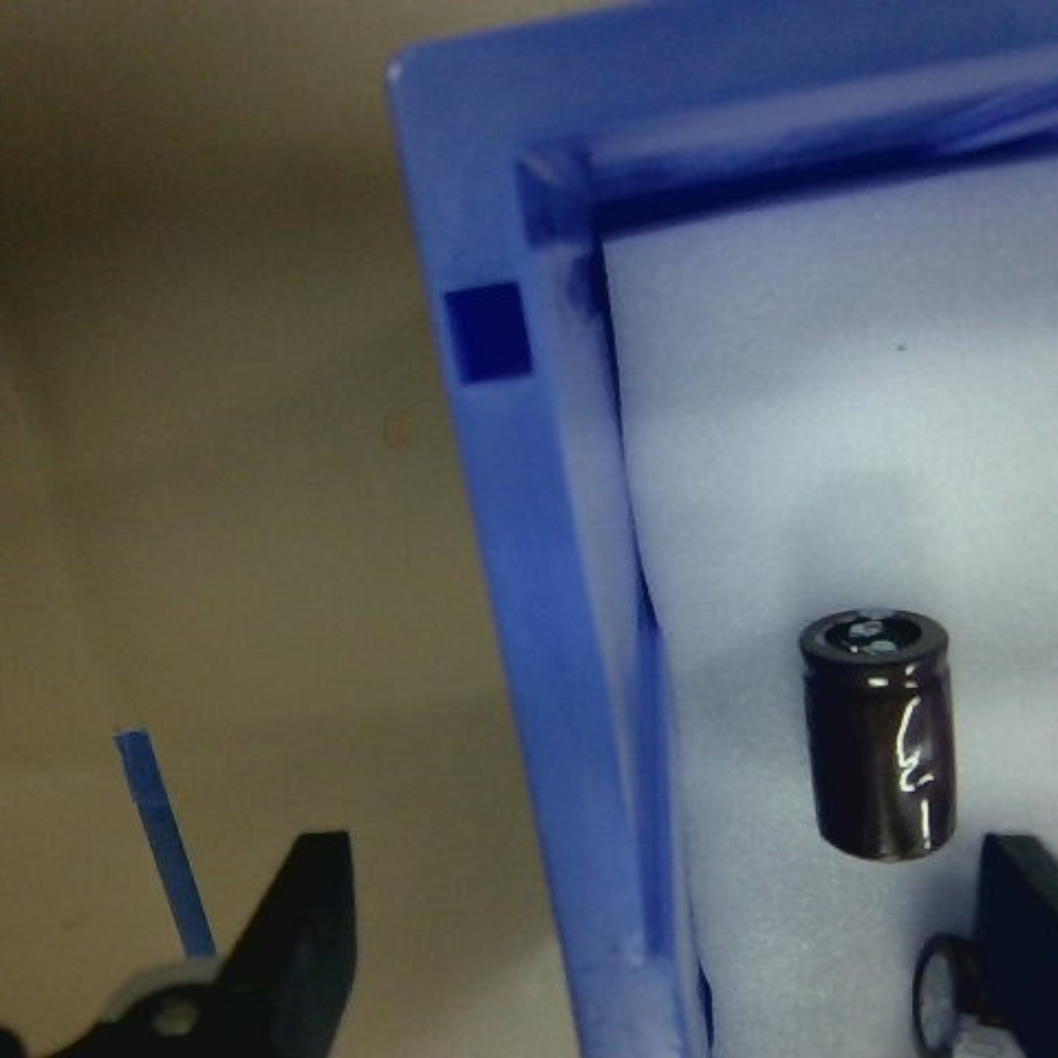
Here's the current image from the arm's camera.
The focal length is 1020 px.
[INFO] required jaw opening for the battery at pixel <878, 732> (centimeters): 2.7
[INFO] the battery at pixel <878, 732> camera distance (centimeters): 19.7
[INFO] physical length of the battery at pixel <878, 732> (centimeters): 5.0
